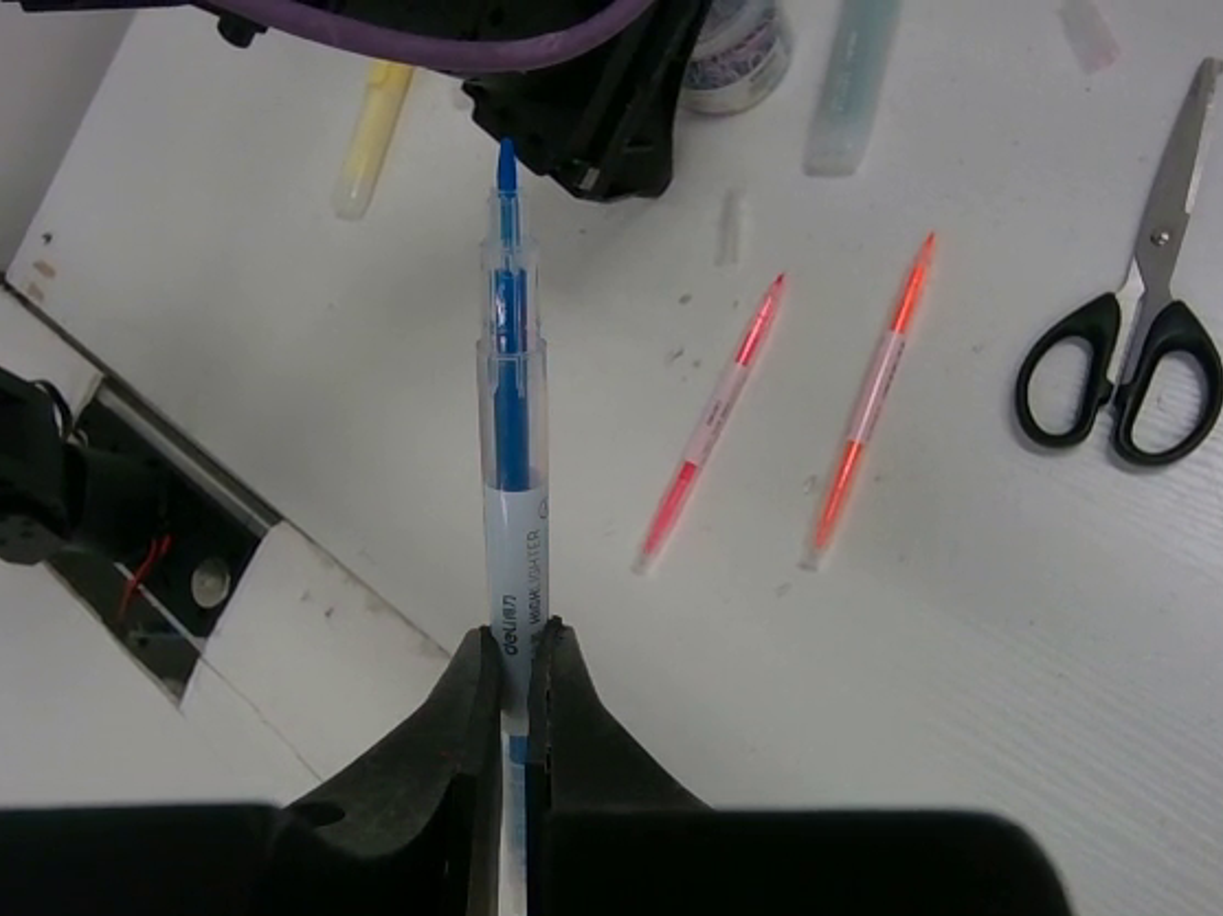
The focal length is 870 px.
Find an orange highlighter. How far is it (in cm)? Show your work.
Pixel: (892, 345)
Edges: (808, 568), (932, 234)
Size in the image = √((932 − 808)² + (568 − 234)²) = 356 px
Physical size ≈ 14.8 cm
Distance = focal length × physical size / size in the image = 870 × 14.8 / 356 = 36.2 cm
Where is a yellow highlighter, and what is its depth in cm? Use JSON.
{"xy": [365, 148], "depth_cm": 50.2}
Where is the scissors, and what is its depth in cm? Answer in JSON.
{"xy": [1140, 317], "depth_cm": 31.7}
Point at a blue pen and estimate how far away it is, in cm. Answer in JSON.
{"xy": [512, 345], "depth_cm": 11.4}
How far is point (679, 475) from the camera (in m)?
0.390
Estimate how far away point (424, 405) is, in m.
0.466
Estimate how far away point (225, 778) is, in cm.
49.0
